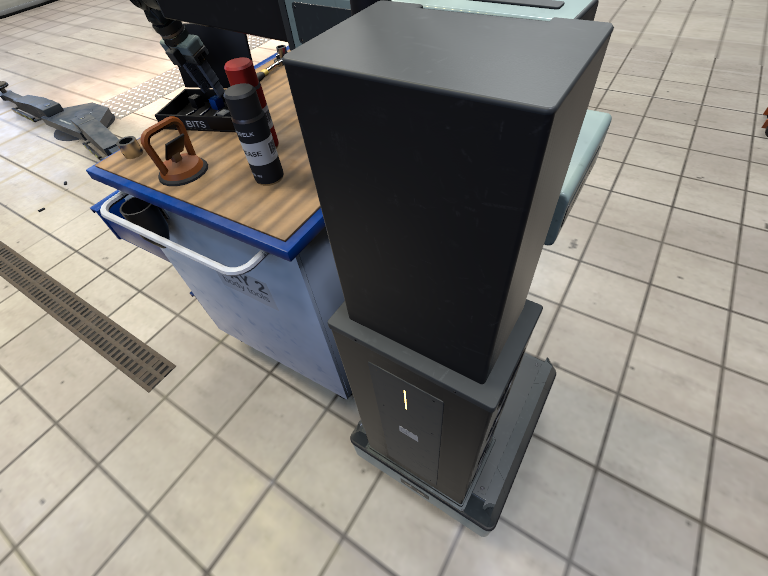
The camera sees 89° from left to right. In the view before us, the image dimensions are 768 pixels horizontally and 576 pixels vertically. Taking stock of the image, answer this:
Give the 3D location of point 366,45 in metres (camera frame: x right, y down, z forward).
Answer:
(-0.015, -0.214, 0.347)

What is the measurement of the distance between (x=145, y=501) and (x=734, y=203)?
9.830 feet

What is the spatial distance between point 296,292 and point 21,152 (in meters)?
3.516

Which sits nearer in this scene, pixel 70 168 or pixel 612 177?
pixel 612 177

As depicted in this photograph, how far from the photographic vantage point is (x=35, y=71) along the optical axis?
13.715 ft

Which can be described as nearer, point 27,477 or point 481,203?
point 481,203

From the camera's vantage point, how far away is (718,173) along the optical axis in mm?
2224

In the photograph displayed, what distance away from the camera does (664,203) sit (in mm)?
2103

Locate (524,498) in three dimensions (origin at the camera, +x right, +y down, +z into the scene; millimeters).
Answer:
(455, 682, 1274)

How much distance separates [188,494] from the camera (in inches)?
53.73

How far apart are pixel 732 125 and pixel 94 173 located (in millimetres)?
3410

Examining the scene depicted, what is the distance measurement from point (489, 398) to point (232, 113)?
0.702 meters

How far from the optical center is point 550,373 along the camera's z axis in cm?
130.0

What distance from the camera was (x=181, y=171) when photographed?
3.007ft

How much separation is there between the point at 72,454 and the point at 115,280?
91.5 cm

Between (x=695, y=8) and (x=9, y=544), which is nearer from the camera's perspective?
(x=9, y=544)

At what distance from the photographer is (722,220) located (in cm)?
198.9

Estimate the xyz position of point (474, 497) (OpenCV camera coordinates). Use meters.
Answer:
(0.243, 0.563, 1.057)

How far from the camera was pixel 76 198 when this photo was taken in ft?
8.484

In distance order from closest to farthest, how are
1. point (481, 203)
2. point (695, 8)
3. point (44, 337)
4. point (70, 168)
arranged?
point (481, 203)
point (44, 337)
point (70, 168)
point (695, 8)

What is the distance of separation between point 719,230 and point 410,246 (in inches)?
88.27

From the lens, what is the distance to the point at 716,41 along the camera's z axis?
10.857 feet

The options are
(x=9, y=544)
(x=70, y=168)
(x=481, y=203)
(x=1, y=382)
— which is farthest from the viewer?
(x=70, y=168)
